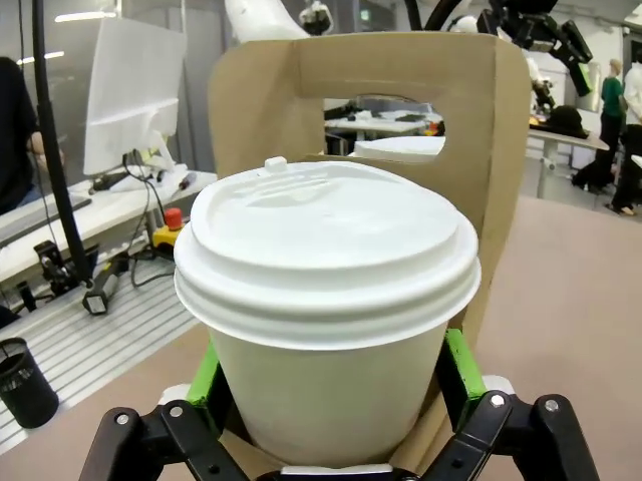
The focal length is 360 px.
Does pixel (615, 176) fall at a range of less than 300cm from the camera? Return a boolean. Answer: False
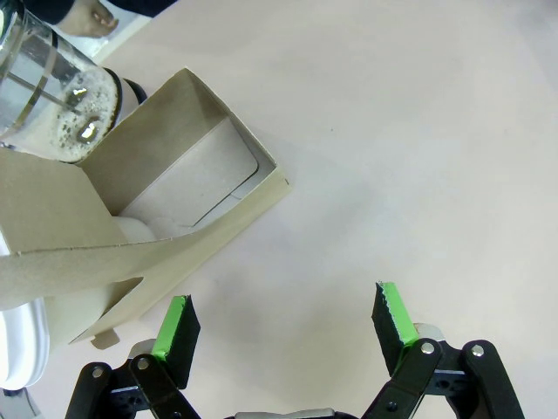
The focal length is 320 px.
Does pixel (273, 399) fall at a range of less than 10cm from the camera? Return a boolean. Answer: False
